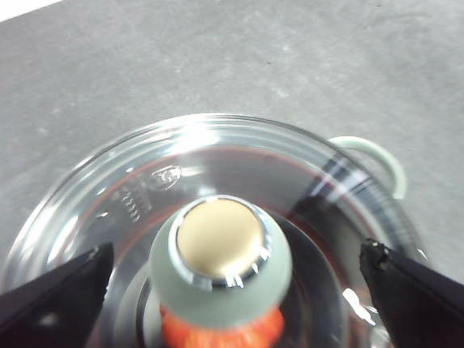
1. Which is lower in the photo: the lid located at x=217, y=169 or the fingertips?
the fingertips
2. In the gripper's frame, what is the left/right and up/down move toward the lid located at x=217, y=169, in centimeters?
left: 1.6 centimeters and down: 2.1 centimeters
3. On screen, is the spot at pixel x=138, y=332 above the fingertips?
no
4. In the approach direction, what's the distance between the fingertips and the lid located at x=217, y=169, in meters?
~0.151 meters
